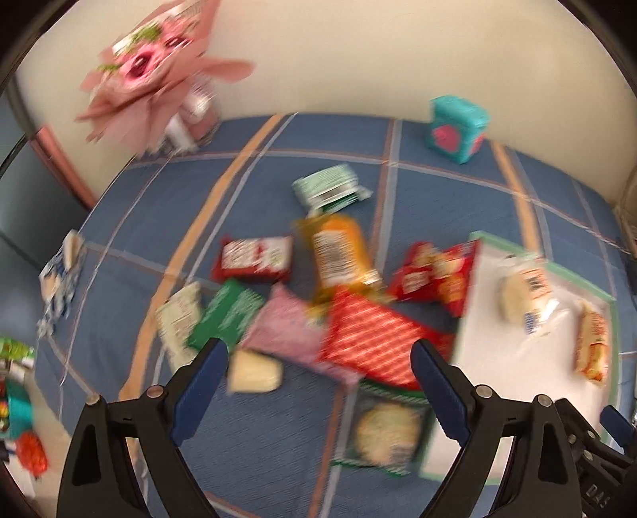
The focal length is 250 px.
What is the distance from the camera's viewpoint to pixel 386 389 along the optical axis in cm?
18.2

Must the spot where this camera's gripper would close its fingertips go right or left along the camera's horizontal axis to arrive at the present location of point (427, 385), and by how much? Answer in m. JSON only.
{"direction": "right", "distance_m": 0.046}

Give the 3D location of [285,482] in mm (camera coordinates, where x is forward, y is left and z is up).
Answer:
(152, 28, -179)

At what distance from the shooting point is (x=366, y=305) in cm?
18.3

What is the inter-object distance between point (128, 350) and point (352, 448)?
269 millimetres

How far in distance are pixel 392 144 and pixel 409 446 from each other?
0.379 m

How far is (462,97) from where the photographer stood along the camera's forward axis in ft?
1.012

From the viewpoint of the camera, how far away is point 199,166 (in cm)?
36.3

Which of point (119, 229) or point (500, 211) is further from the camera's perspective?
point (119, 229)

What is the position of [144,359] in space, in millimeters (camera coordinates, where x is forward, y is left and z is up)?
(215, 197, -97)

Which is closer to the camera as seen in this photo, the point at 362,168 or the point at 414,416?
the point at 414,416

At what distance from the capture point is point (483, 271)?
8.53 inches

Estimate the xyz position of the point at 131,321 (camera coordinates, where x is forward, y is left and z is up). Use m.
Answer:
(0.238, 0.234, -0.060)

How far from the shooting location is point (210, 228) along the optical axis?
288 millimetres

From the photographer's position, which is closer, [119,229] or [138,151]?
[138,151]

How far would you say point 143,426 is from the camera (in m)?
0.048

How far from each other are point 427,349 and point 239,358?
14.1 centimetres

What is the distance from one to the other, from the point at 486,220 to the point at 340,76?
36.7 centimetres

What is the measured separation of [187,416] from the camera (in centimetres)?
6.4

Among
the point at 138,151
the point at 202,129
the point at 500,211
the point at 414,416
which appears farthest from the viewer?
the point at 202,129

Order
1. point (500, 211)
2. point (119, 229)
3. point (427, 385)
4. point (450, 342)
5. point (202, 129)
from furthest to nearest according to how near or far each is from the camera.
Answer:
point (202, 129)
point (119, 229)
point (500, 211)
point (450, 342)
point (427, 385)

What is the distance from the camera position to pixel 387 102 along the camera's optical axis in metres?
0.376

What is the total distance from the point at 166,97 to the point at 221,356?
0.378m

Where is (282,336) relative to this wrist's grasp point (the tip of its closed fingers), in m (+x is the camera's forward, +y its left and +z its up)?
(0.054, 0.027, -0.014)

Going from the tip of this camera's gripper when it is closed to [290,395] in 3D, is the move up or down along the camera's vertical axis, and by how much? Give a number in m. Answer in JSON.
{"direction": "down", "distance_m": 0.069}

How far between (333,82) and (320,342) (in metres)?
0.463

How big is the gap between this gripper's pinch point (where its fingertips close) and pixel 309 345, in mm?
52
